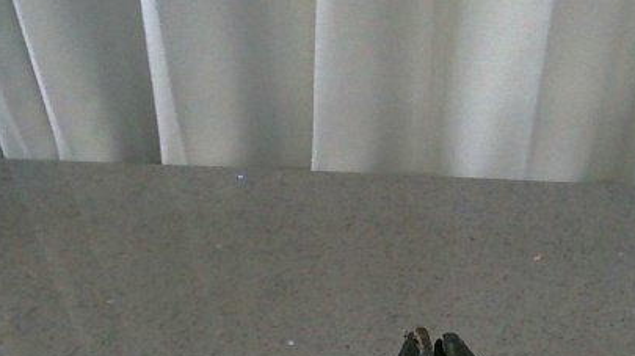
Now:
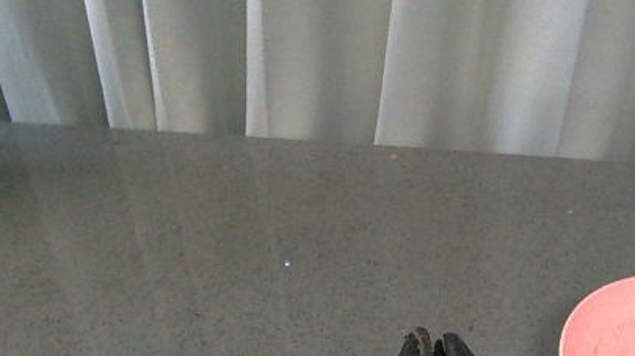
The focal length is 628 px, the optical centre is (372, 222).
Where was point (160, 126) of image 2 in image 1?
[63, 155]
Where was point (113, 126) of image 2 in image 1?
[9, 156]
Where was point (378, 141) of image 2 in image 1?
[316, 167]
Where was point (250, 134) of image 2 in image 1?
[166, 161]
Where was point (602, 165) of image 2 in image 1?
[579, 188]
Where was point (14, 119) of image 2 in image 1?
out of view
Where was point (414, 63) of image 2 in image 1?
[350, 75]
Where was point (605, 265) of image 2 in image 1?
[578, 336]
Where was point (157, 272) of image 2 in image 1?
out of view
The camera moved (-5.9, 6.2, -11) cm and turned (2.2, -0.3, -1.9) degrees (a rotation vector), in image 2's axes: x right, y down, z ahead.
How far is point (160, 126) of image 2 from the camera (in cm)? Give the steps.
Same point in image 1: (63, 155)
Lens distortion: small
With the camera's turn undone = (63, 155) rotated by (-2.2, 0.3, 1.9) degrees = (70, 169)
Parallax in x = 70 − 160 = -90 px
Pixels from centre = 70 − 372 = -302 px
Depth = (focal length × move right − pixels from centre × move ahead) / parallax = (628 × (-5.9) − (-302) × (-11)) / (-90) = (-3705.2 − 3322) / (-90) = -7027.2 / (-90) = 78.1 cm
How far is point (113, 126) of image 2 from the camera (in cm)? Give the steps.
Same point in image 1: (9, 156)
Lens distortion: small
With the camera's turn undone = (9, 156) rotated by (-2.2, 0.3, 1.9) degrees = (17, 169)
Parallax in x = 17 − 113 = -96 px
Pixels from centre = 17 − 372 = -355 px
Depth = (focal length × move right − pixels from centre × move ahead) / parallax = (628 × (-5.9) − (-355) × (-11)) / (-96) = (-3705.2 − 3905) / (-96) = -7610.2 / (-96) = 79.3 cm
